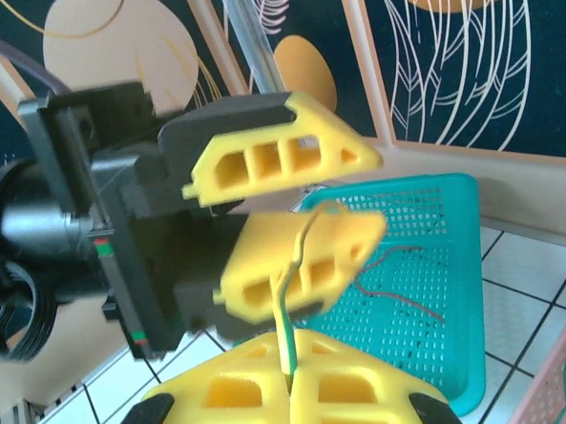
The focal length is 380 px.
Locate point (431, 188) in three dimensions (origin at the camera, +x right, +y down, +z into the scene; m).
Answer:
(0.220, -0.035, 0.558)

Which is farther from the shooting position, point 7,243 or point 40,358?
point 40,358

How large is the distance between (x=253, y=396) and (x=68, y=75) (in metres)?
0.669

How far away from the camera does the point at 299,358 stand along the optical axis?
0.075 metres

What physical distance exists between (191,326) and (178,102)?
0.652 m

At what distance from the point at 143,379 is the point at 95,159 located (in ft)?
1.929

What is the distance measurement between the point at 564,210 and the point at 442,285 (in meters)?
0.195

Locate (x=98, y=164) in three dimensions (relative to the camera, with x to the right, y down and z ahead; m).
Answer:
(-0.051, -0.013, 0.103)

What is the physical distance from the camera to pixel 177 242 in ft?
0.468

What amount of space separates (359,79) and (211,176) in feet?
1.951

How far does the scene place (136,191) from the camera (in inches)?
4.12

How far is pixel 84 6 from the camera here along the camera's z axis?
0.585 metres

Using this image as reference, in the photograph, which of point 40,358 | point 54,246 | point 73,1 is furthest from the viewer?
point 40,358

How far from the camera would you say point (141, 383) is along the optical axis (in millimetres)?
589

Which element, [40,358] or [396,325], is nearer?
[396,325]

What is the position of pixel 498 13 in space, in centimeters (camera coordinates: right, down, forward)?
(24.8, -22.7, 43.2)

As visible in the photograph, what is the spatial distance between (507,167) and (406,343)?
0.956 ft

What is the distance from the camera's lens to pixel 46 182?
5.13 inches

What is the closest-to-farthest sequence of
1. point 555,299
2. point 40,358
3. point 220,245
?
point 220,245 < point 555,299 < point 40,358

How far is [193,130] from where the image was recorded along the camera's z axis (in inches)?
4.09

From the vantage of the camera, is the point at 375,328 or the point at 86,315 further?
the point at 86,315

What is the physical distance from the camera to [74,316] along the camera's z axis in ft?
2.227

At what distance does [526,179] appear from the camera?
0.529 meters
